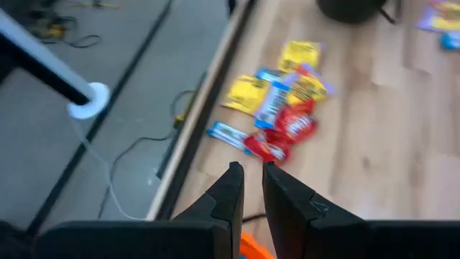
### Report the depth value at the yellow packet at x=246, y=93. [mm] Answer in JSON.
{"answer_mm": 446}

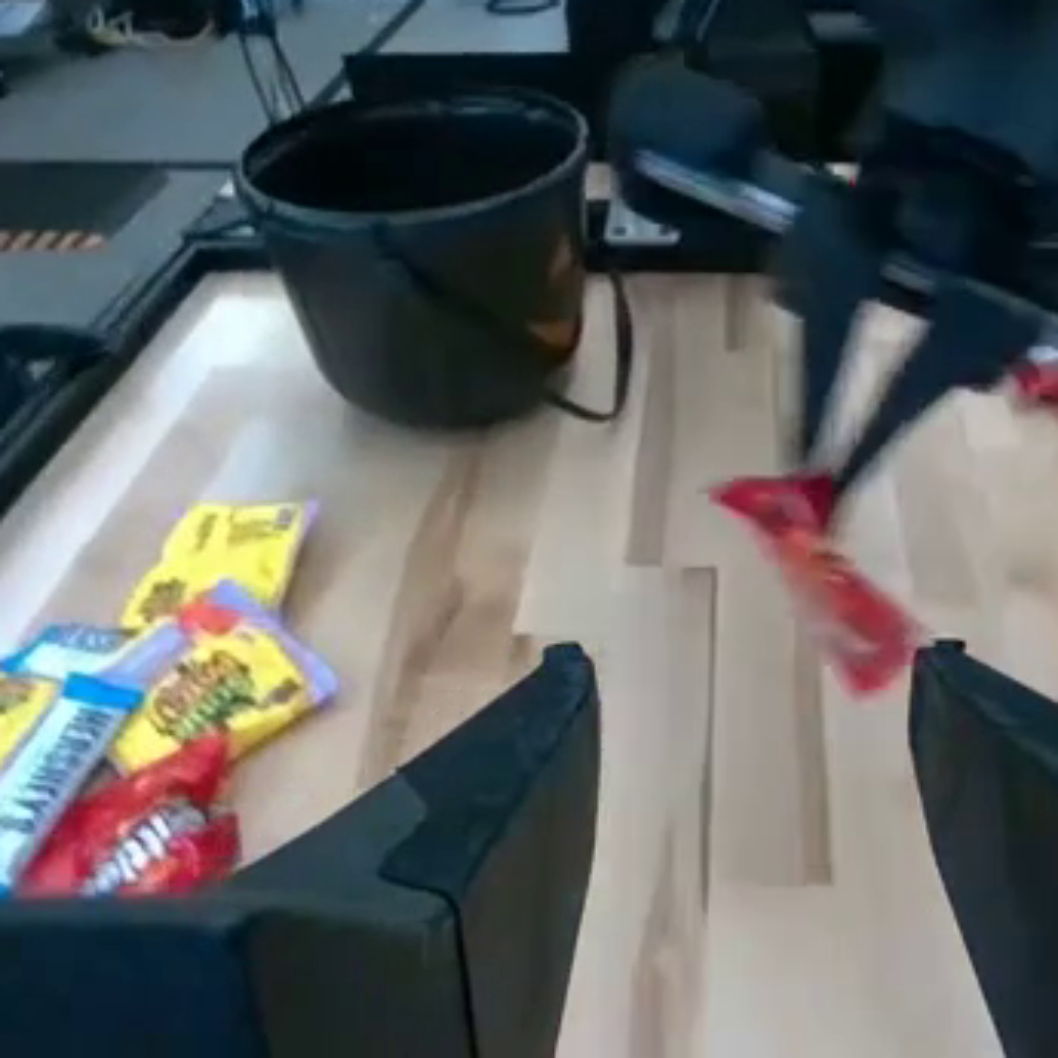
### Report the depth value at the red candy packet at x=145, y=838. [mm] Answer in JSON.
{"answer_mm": 339}

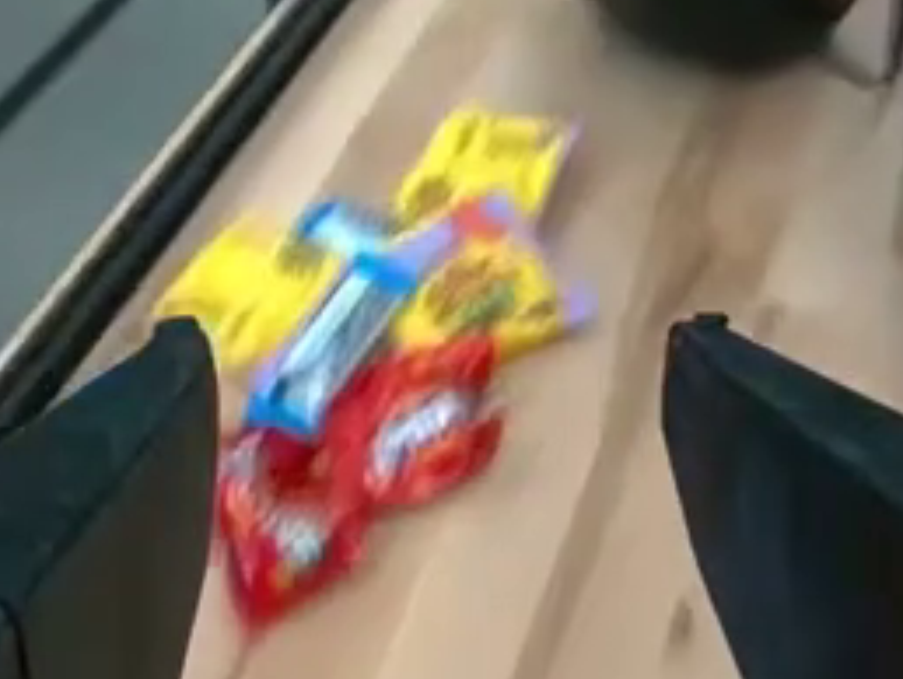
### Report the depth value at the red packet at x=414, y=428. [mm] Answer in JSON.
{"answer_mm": 450}

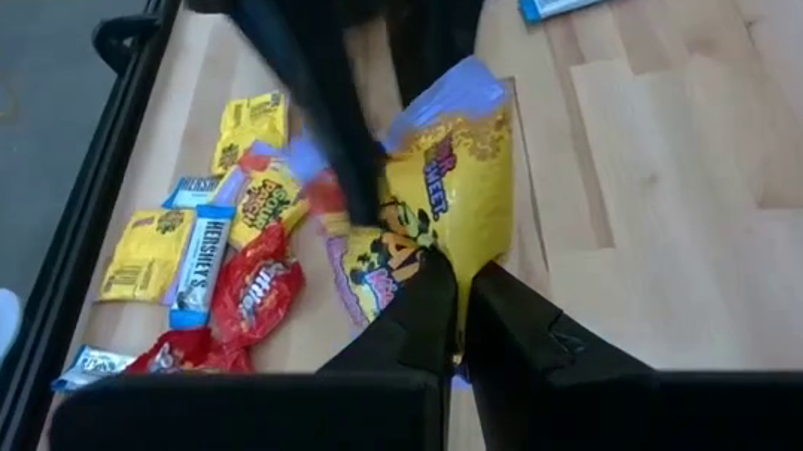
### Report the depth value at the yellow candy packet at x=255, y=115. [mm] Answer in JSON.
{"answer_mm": 423}

